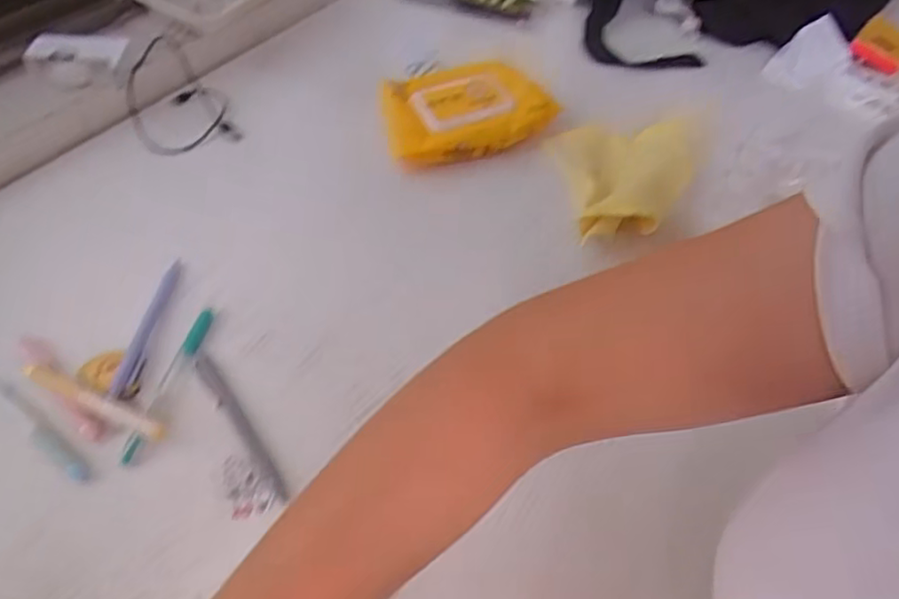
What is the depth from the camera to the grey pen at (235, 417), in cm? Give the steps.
Edge pixels: (197, 354), (289, 499)
Real size across the view ≈ 11.9 cm
Size in the image = √((289 - 197)² + (499 - 354)²) = 172 px
Focal length ≈ 650 px
Distance from the camera = focal length · real size / size in the image = 650 · 11.9 / 172 = 45.0 cm
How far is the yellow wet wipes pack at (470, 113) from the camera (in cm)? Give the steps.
Edge pixels: (387, 137), (556, 101)
Real size across the view ≈ 17.8 cm
Size in the image = √((556 - 387)² + (137 - 101)²) = 173 px
Distance from the camera = focal length · real size / size in the image = 650 · 17.8 / 173 = 66.9 cm
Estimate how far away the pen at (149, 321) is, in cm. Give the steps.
Edge pixels: (174, 261), (120, 400)
Real size across the view ≈ 11.5 cm
Size in the image = √((174 - 120)² + (400 - 261)²) = 149 px
Distance from the camera = focal length · real size / size in the image = 650 · 11.5 / 149 = 50.2 cm
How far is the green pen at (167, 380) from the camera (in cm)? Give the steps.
Edge pixels: (212, 308), (121, 465)
Real size across the view ≈ 13.0 cm
Size in the image = √((212 - 121)² + (465 - 308)²) = 181 px
Distance from the camera = focal length · real size / size in the image = 650 · 13.0 / 181 = 46.7 cm
